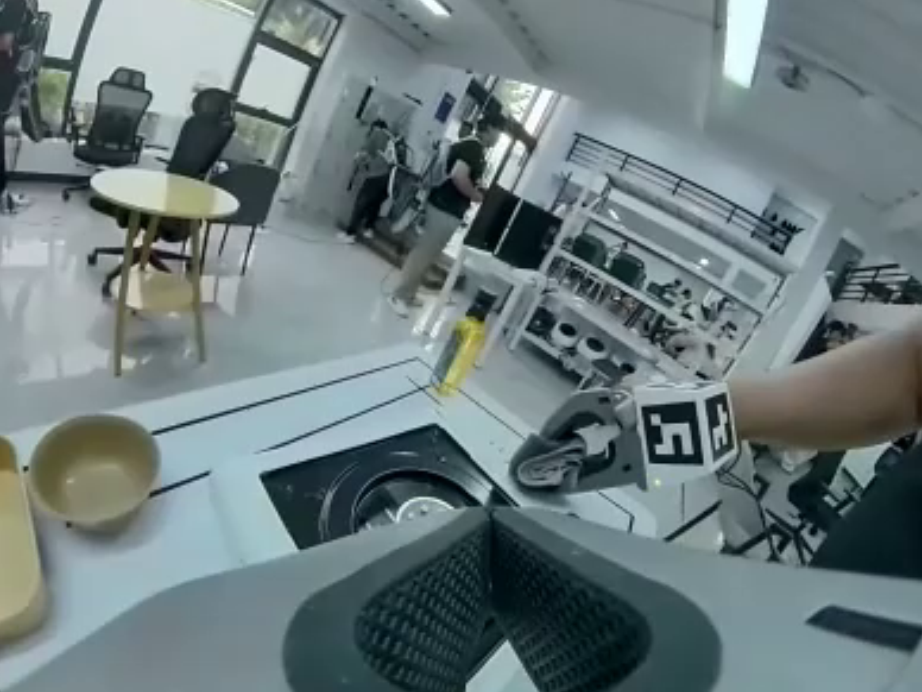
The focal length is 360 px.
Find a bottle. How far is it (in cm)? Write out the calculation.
Position in the image: (455, 360)
Edge pixels: (440, 392), (489, 294)
Apparent size = sqrt((489 - 440)^2 + (392 - 294)^2) = 110 px
Real size ≈ 19.6 cm
Depth = focal length * real size / apparent size = 360 * 19.6 / 110 = 64.1 cm
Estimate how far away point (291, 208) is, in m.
3.939
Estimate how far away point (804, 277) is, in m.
2.667
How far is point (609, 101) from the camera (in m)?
3.549
